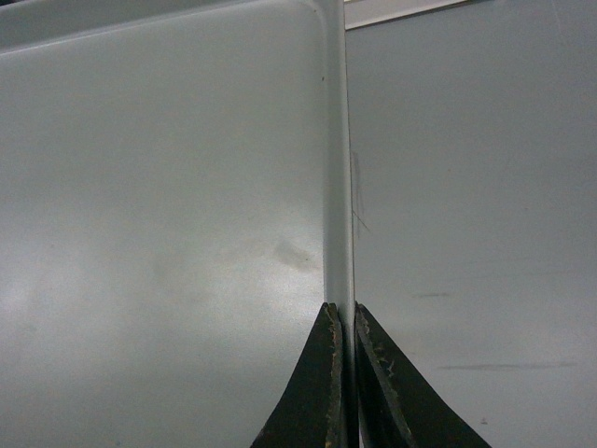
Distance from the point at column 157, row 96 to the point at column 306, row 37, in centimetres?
6.6
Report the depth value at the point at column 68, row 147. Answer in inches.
6.1
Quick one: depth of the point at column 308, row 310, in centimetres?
10.8
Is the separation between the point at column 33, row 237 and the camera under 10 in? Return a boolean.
True
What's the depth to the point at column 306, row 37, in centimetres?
15.3
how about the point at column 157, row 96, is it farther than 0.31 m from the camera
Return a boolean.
False
